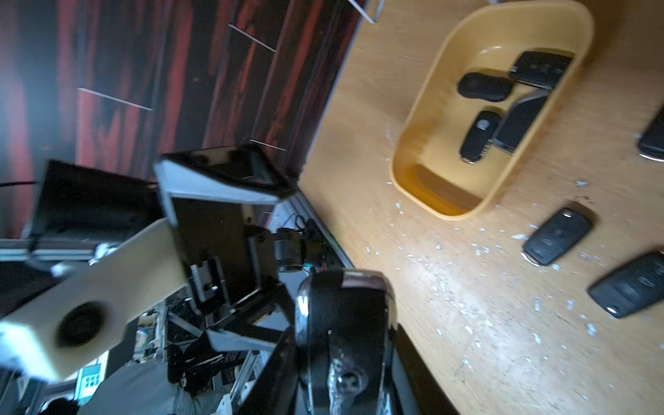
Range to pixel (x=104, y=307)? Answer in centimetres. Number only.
13

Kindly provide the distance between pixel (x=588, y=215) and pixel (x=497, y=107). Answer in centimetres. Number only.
16

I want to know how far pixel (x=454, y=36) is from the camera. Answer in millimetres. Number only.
322

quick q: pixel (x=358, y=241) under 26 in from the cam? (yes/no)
Yes.

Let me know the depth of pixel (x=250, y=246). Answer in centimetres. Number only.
19

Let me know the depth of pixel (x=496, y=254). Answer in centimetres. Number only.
31

